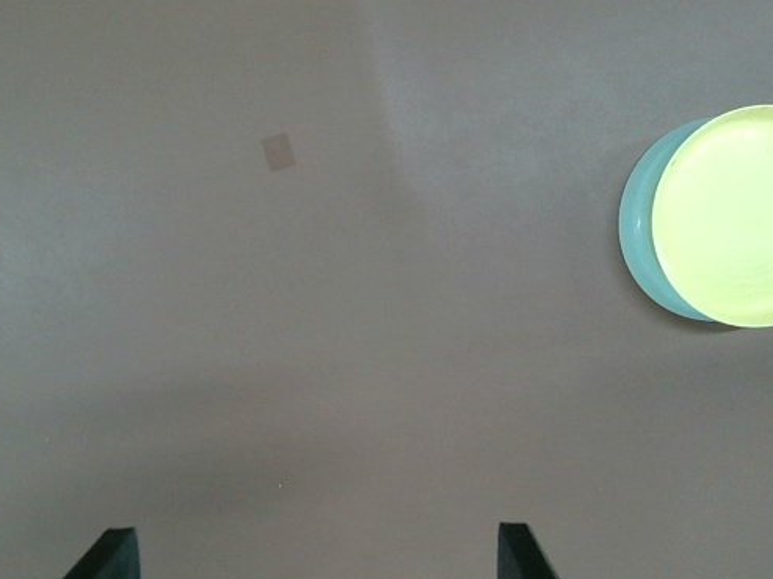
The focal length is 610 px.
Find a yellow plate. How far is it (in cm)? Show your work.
Location: (756, 193)
Opposite edges: (754, 107), (754, 325)
Apparent size = 325 - 107 = 218 px
Real size: about 18.3 cm
Depth = focal length * real size / apparent size = 610 * 18.3 / 218 = 51.2 cm
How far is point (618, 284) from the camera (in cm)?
54.7
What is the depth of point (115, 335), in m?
0.555
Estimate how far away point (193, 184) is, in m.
0.539
